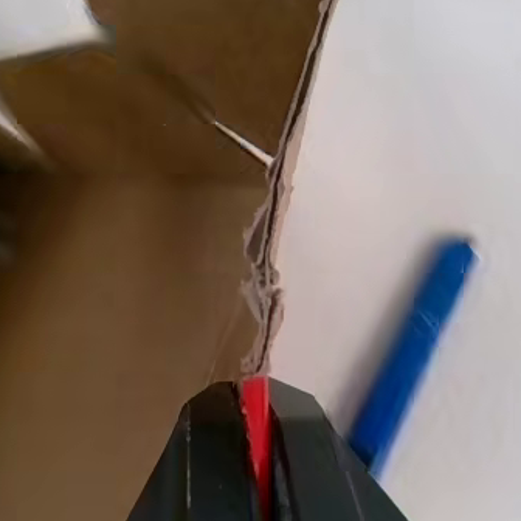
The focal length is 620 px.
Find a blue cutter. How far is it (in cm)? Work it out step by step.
Location: (411, 355)
Edges: (391, 344), (428, 361)
Apparent span = sqrt((428 - 391)**2 + (361 - 344)**2) = 41 px
Real span ~ 1.4 cm
Distance = focal length * real span / apparent span = 620 * 1.4 / 41 = 21.2 cm
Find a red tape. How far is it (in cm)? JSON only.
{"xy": [255, 425], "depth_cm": 7.4}
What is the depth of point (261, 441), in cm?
7.2
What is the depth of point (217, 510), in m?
0.062
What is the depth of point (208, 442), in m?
0.071
